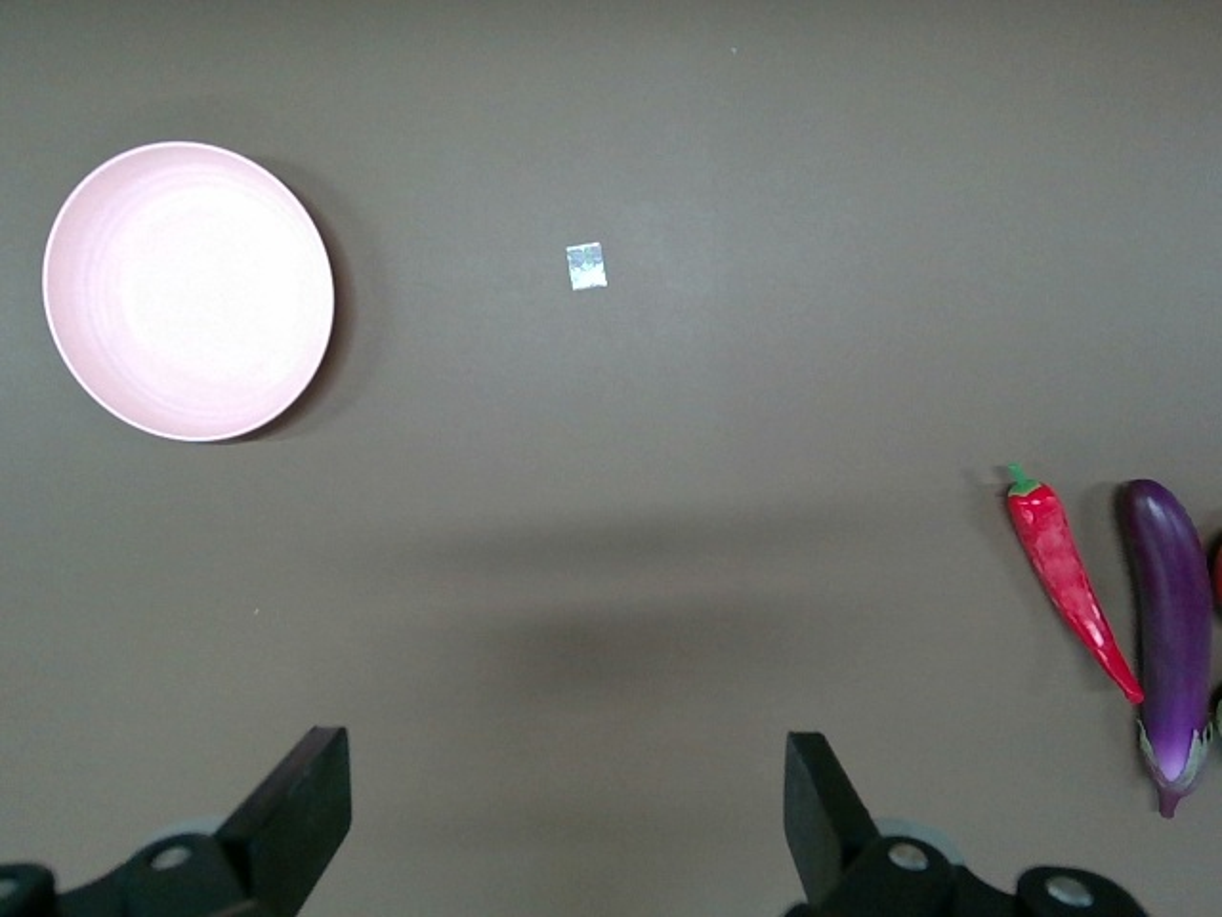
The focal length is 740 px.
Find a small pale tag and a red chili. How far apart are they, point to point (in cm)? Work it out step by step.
Small pale tag: at (587, 266), depth ≈ 51.5 cm
Red chili: at (1070, 602), depth ≈ 51.9 cm
Offset in the image plane ≈ 41.4 cm
Depth offset = 51.9 - 51.5 = 0.4 cm
Straight-line distance = sqrt(offset in the image plane^2 + depth offset^2) = sqrt(41.4^2 + 0.4^2) = 41.4 cm
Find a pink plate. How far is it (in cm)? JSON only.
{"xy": [188, 293], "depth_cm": 51.8}
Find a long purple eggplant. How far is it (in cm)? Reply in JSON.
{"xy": [1169, 631], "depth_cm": 50.8}
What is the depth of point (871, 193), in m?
0.505
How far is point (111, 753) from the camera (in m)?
0.570
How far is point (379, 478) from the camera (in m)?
0.537
